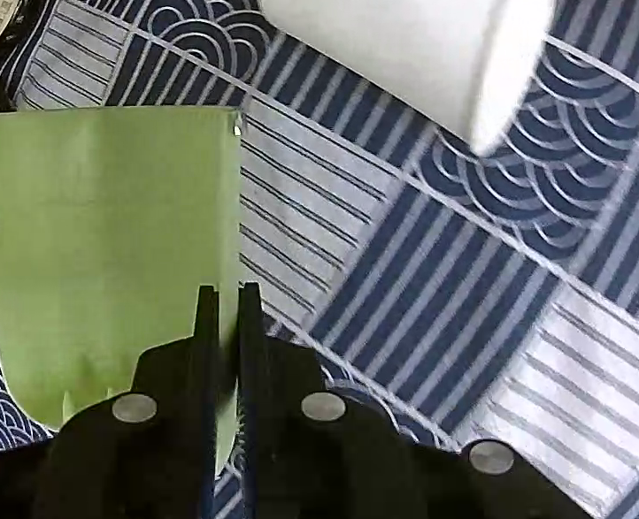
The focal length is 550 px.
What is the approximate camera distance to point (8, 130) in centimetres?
11.2

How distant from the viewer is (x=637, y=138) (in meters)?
0.172

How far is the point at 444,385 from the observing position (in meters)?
0.202

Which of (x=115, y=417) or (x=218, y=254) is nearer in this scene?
(x=115, y=417)

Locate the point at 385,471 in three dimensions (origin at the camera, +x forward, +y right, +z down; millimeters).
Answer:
(72, 10, 30)

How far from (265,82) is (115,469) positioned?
18.5cm

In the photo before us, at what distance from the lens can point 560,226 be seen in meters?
0.185

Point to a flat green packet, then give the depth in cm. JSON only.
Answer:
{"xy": [101, 245], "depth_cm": 12.1}

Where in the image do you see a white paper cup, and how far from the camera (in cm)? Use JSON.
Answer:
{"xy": [407, 24], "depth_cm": 14.1}

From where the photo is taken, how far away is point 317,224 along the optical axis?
0.217 metres

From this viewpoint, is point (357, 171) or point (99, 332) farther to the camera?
point (357, 171)

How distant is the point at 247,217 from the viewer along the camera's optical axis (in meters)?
0.228

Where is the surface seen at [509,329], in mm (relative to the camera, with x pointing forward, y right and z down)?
(193, 71, 27)

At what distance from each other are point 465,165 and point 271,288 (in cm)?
9.2

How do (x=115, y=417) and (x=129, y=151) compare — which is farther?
(x=129, y=151)

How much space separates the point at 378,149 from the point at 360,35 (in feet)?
0.189

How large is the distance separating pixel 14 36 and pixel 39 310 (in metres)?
0.231

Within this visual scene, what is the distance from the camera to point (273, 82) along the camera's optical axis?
8.64 inches

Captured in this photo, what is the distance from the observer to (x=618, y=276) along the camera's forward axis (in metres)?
0.178
